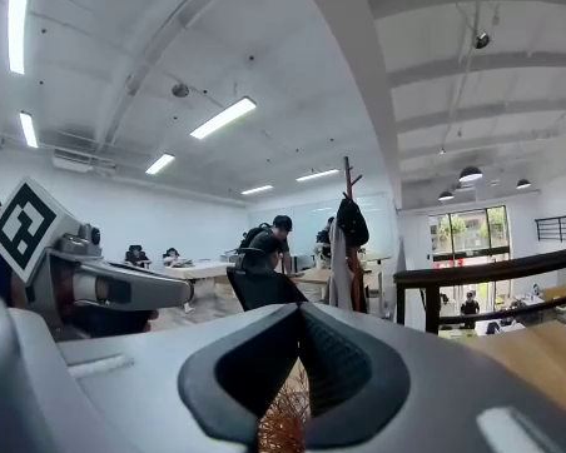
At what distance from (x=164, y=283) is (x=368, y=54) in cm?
127.3

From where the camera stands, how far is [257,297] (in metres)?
1.262

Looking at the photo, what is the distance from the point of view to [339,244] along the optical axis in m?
1.128

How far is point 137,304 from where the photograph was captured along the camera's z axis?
13.2cm

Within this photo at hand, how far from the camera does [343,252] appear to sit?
43.67 inches

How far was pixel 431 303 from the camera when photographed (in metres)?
0.674

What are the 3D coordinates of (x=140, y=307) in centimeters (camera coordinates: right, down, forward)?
(-11.8, 6.8, 13.5)

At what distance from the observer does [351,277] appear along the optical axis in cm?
108.2

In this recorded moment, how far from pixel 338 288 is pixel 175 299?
1066mm

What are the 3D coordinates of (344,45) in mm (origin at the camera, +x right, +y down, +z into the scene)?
(298, -932, 696)

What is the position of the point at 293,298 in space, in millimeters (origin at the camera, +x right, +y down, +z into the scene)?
(65, 476, 1214)

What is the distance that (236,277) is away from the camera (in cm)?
131.8

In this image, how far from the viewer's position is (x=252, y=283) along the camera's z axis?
125.6cm

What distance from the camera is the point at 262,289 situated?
1.230 meters

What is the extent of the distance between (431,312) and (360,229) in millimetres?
554
